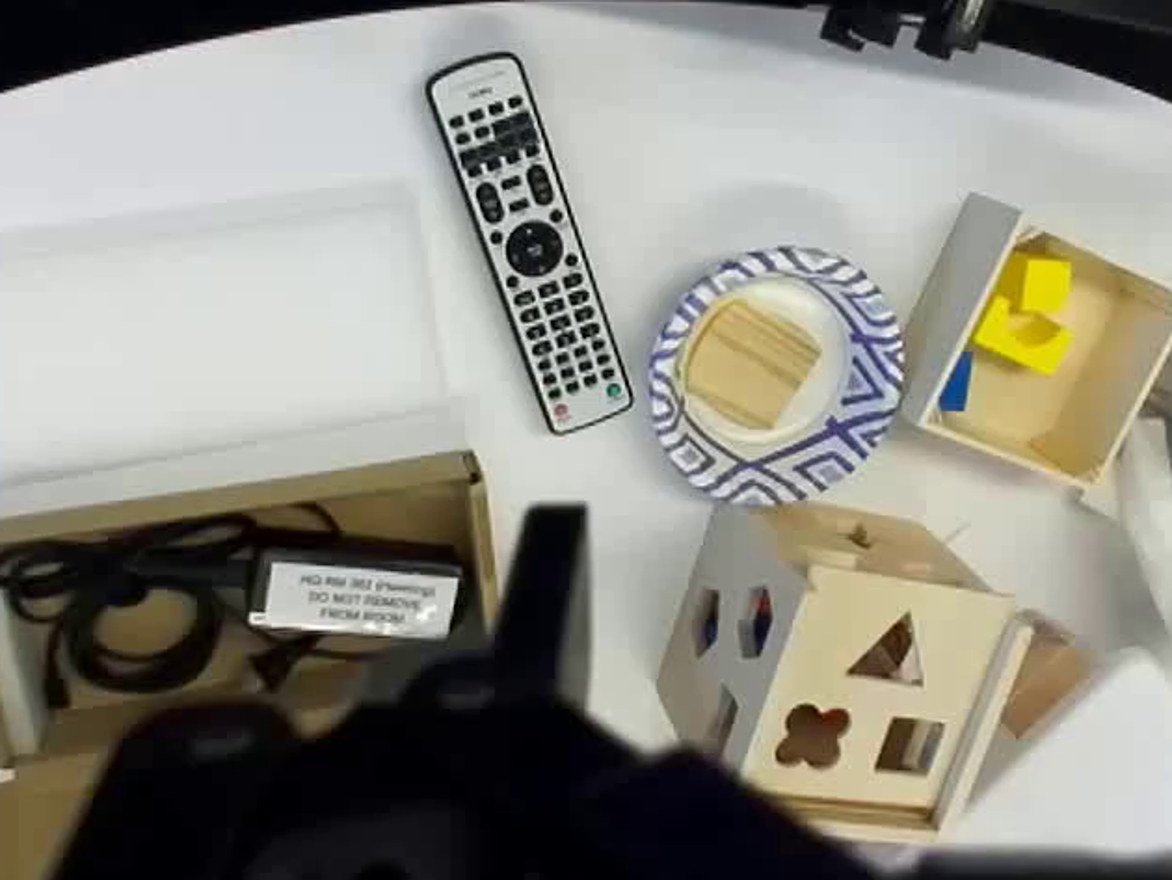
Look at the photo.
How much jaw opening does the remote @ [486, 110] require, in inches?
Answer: 1.9
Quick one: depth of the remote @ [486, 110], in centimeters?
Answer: 68.3
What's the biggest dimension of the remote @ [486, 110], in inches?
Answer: 8.1
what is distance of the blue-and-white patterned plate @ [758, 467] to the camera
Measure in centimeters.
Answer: 79.2
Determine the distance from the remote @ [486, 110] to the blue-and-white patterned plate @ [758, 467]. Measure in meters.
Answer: 0.256
